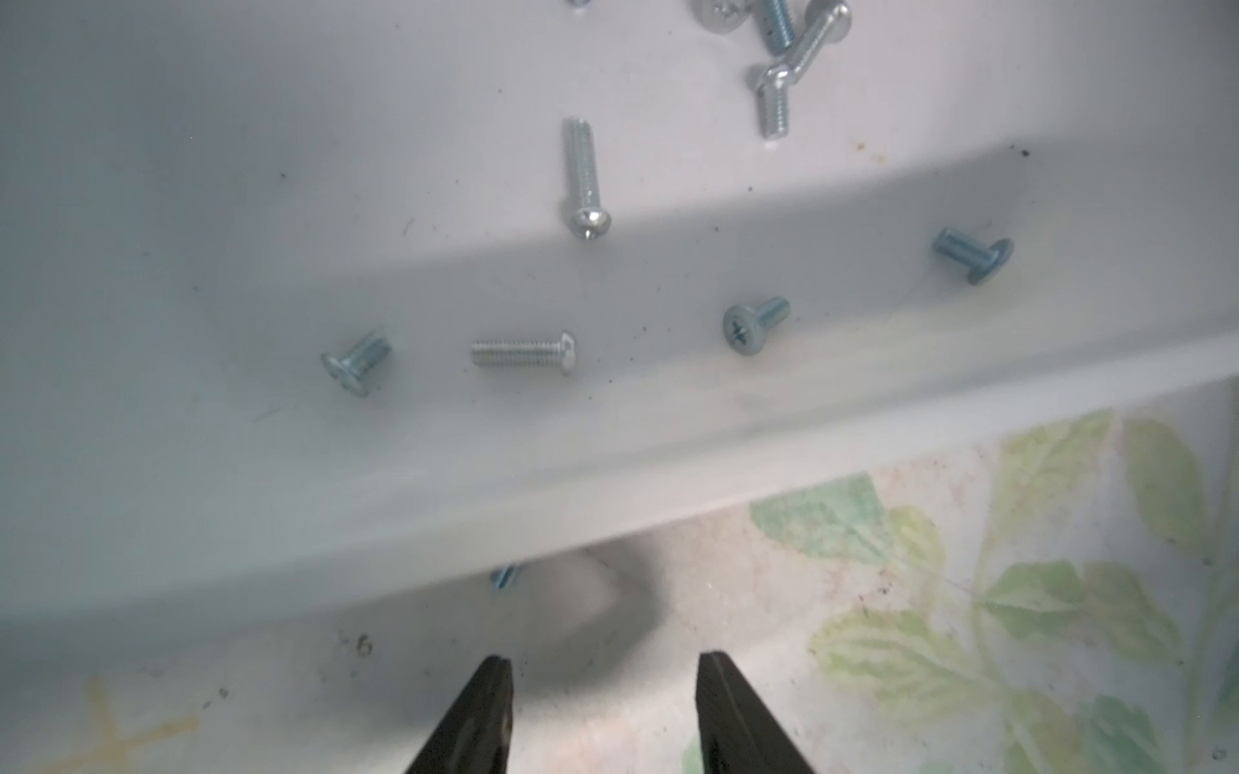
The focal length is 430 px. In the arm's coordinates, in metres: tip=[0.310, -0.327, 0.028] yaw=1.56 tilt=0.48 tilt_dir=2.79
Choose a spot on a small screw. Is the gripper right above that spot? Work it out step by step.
Small screw: at (368, 353)
Spot straight below the gripper: (598, 621)
Offset right in the picture ≈ -0.052 m
Offset up in the picture ≈ 0.061 m
Picture right, in the arm's axes = (cos(yaw), sin(yaw)) = (cos(1.56), sin(1.56)) = (0.011, 1.000)
Picture up, in the arm's axes = (-sin(yaw), cos(yaw)) = (-1.000, 0.011)
Move = offset right · picture right + offset up · picture up = -0.052 · (0.011, 1.000) + 0.061 · (-1.000, 0.011) = (-0.062, -0.051) m
Goal = tip + move = (0.310, -0.327) + (-0.062, -0.051) = (0.248, -0.378) m
Length of the move = √((-0.062)² + (-0.051)²) = 0.080 m
Lined up (within 0.02 m)? 0.080 ≥ 0.02, so no
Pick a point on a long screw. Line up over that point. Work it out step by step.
Long screw: at (492, 353)
Spot straight below the gripper: (598, 621)
Offset right in the picture ≈ -0.026 m
Offset up in the picture ≈ 0.062 m
Picture right, in the arm's axes = (cos(yaw), sin(yaw)) = (cos(1.56), sin(1.56)) = (0.011, 1.000)
Picture up, in the arm's axes = (-sin(yaw), cos(yaw)) = (-1.000, 0.011)
Move = offset right · picture right + offset up · picture up = -0.026 · (0.011, 1.000) + 0.062 · (-1.000, 0.011) = (-0.062, -0.025) m
Goal = tip + move = (0.310, -0.327) + (-0.062, -0.025) = (0.248, -0.352) m
Length of the move = √((-0.062)² + (-0.025)²) = 0.067 m
Lined up before the move (within 0.02 m)? 0.067 ≥ 0.02, so no
